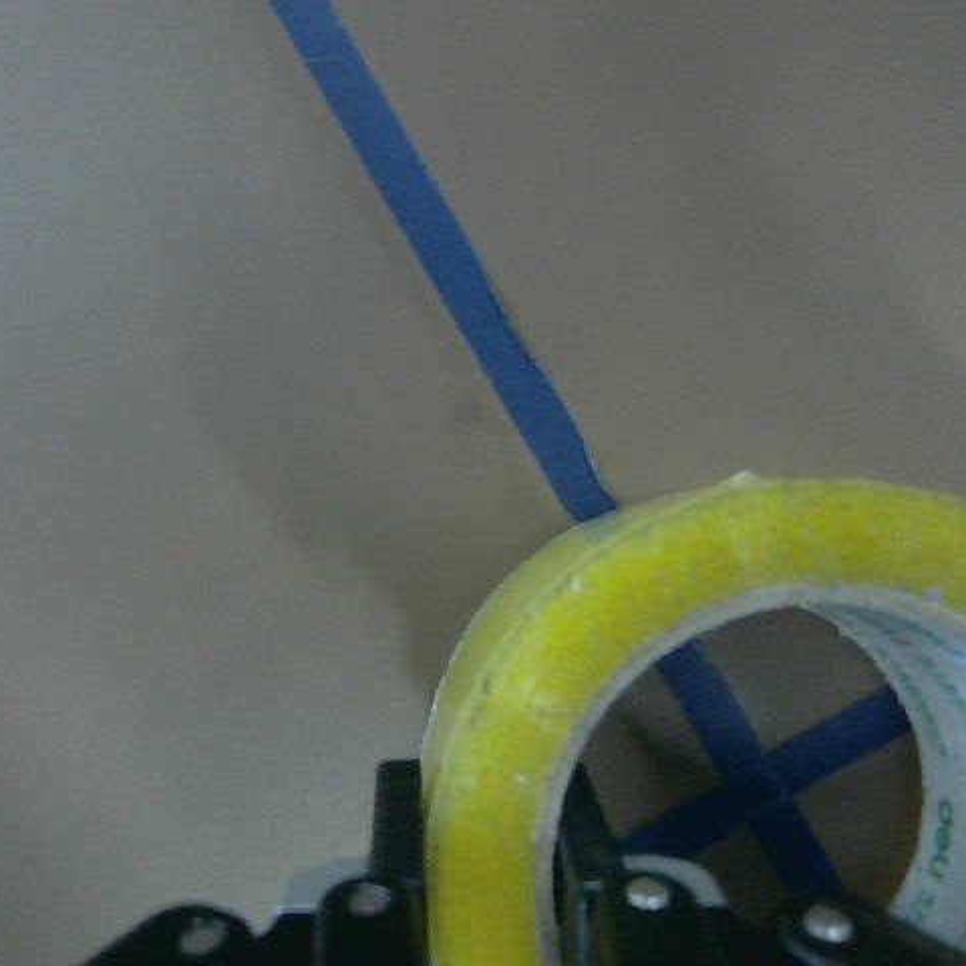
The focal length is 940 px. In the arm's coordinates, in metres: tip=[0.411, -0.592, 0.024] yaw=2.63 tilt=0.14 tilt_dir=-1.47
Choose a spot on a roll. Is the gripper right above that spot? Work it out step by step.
Roll: pixel (926, 578)
Going straight down, the gripper lands at: (479, 820)
Error right in the picture ≈ 0.064 m
Error up in the picture ≈ 0.043 m
Picture right, in the arm's axes = (cos(yaw), sin(yaw)) = (cos(2.63), sin(2.63)) = (-0.872, 0.490)
Picture up, in the arm's axes = (-sin(yaw), cos(yaw)) = (-0.490, -0.872)
Move = error right × picture right + error up × picture up = 0.064 × (-0.872, 0.490) + 0.043 × (-0.490, -0.872) = (-0.077, -0.006) m
Goal = tip + move = (0.411, -0.592) + (-0.077, -0.006) = (0.334, -0.598) m
Length of the move = √((-0.077)² + (-0.006)²) = 0.077 m
Lined up (within 0.02 m)? 0.077 ≥ 0.02, so no
